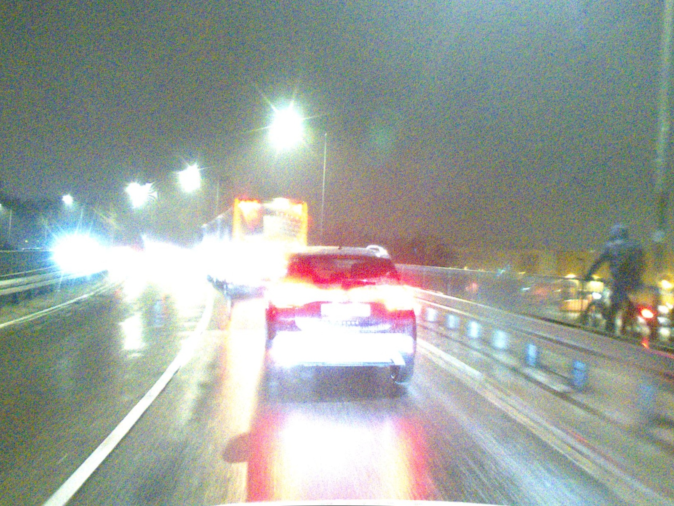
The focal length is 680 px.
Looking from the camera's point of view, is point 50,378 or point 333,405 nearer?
point 333,405

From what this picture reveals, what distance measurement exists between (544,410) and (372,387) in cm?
169

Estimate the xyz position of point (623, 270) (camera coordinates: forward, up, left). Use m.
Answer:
(9.59, -0.24, -4.03)

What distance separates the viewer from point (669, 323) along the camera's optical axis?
10.6 meters

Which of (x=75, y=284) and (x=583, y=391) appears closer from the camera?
(x=583, y=391)

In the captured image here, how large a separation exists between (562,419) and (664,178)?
655 cm

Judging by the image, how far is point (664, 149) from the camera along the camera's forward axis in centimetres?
1132

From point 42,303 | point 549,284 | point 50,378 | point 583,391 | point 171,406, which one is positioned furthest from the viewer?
point 42,303

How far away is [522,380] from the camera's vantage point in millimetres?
8018

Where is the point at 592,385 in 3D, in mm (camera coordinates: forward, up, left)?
(7402, -1371, -2773)

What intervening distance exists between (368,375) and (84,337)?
6.88 meters

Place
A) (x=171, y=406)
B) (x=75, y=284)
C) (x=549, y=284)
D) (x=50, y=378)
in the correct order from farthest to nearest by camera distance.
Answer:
(x=75, y=284)
(x=549, y=284)
(x=50, y=378)
(x=171, y=406)

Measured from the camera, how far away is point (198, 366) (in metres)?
9.07

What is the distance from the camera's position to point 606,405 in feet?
22.4

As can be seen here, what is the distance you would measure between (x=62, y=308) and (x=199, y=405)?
11.0 meters

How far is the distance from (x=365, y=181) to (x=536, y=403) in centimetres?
275

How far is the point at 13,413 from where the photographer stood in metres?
6.52

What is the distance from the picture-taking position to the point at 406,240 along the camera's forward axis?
7.05 meters

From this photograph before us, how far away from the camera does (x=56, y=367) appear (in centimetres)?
901

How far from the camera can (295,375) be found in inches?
266

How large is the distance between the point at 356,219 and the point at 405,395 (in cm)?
183

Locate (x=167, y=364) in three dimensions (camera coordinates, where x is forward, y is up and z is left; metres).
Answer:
(9.17, -1.43, 2.28)

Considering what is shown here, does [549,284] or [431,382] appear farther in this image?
[549,284]
